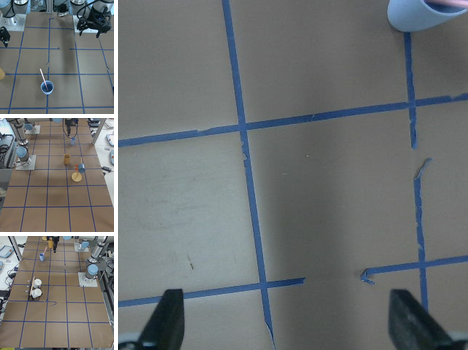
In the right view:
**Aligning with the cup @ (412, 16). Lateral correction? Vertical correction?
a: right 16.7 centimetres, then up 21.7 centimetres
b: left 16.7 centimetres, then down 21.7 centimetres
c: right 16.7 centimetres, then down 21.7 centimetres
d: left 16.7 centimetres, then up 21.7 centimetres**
a: right 16.7 centimetres, then up 21.7 centimetres

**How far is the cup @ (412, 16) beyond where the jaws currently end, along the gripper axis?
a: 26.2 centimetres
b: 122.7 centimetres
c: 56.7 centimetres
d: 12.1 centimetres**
a: 26.2 centimetres

